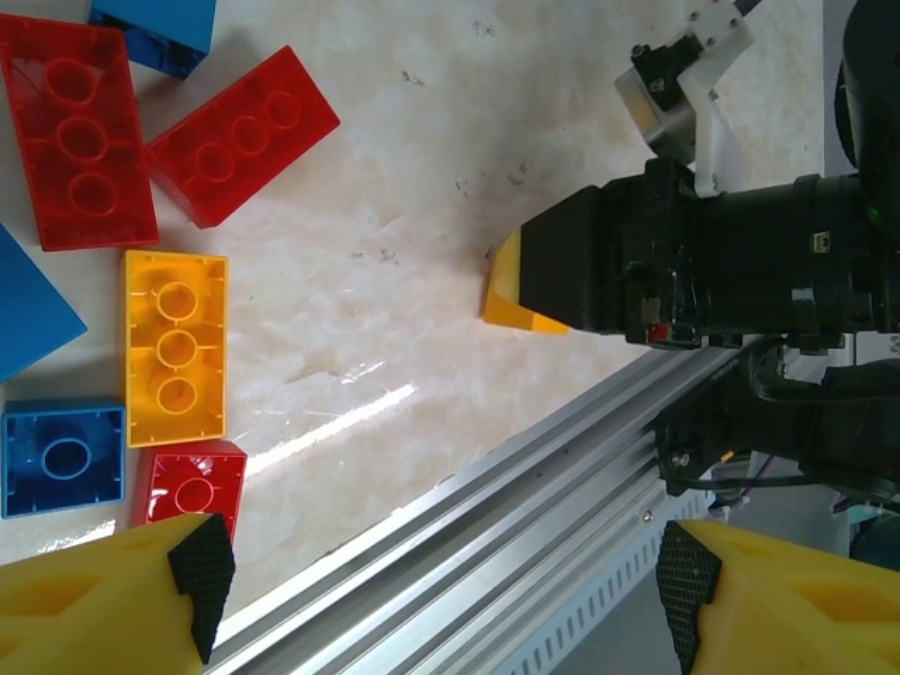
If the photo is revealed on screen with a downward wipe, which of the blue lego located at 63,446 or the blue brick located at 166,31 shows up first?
the blue brick
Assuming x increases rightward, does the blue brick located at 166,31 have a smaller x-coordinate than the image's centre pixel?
yes
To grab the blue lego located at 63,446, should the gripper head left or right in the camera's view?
left
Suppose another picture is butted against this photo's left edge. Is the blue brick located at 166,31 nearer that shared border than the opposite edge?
yes
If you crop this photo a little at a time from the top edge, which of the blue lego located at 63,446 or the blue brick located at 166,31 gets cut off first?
the blue brick
